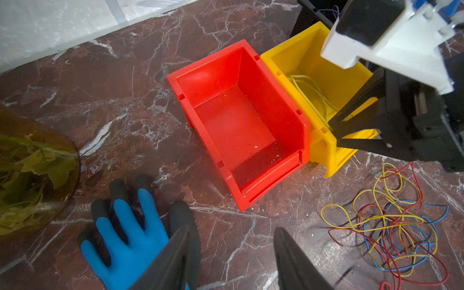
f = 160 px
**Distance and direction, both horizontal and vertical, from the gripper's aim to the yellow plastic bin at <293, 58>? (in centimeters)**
10.7 cm right / 8.4 cm up.

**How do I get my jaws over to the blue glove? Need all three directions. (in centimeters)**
11.5 cm left / 10.8 cm down / 5.1 cm forward.

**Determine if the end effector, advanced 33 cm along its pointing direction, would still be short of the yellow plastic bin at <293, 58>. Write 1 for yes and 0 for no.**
0

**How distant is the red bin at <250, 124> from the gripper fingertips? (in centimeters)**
About 19.8 cm.

